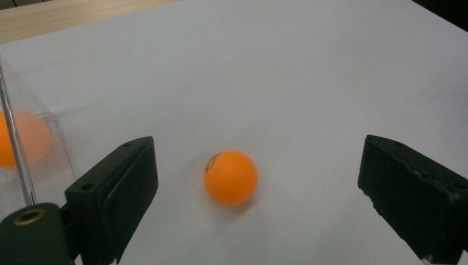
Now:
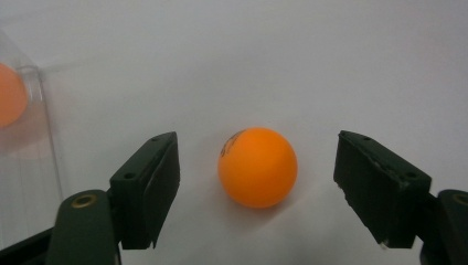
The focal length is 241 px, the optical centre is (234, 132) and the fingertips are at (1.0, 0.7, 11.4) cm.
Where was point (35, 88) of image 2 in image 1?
[53, 130]
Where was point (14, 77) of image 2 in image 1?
[38, 121]
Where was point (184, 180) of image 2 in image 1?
[175, 191]
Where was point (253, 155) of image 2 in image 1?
[228, 169]
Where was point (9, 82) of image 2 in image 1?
[34, 124]
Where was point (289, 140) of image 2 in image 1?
[251, 158]
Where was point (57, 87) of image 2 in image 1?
[69, 128]
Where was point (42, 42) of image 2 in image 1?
[53, 91]
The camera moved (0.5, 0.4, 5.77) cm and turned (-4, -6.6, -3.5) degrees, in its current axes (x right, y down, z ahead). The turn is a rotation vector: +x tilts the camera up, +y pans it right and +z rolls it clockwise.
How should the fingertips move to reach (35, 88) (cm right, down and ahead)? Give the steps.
Same point in image 1: (53, 130)
Lens distortion: small
Without the rotation = (53, 130) rotated by (4, 6.6, 3.5) degrees = (93, 104)
Disparity in x = 93 - 35 = 58 px
Pixels from centre = 93 - 234 = -141 px
Depth = (focal length * move right - pixels from centre * move ahead) / disparity = (241 * 0.5 - (-141) * 5.77) / 58 = (120.5 - (-813.57)) / 58 = 934.07 / 58 = 16.1 cm
Right of the camera = (x - centre x) * depth / focal length = (35 - 234) * 16.1 / 241 = -13.3 cm
Down from the camera = (y - centre y) * depth / focal length = (88 - 132) * 16.1 / 241 = -2.9 cm
From the fingertips = (right, down, depth) - fingertips = (-13.3, -2.9, 16.1) - (1.0, 0.7, 11.4) = (-14.3, -3.6, 4.7) cm
Between the fingers? no
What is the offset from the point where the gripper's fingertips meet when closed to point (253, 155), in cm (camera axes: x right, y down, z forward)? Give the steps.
Same point in image 1: (228, 169)
Lens distortion: small
Without the rotation = (228, 169) rotated by (4, 6.6, 3.5) degrees = (254, 152)
Disparity in y = 152 - 155 = -3 px, too small to triangulate
Estimated depth ~ 10.7 cm
Right of the camera = (x - centre x) * depth / focal length = (253 - 234) * 10.7 / 241 = 0.8 cm
Down from the camera = (y - centre y) * depth / focal length = (155 - 132) * 10.7 / 241 = 1.0 cm
From the fingertips = (right, down, depth) - fingertips = (0.8, 1.0, 10.7) - (1.0, 0.7, 11.4) = (-0.2, 0.3, -0.7) cm
Between the fingers? yes
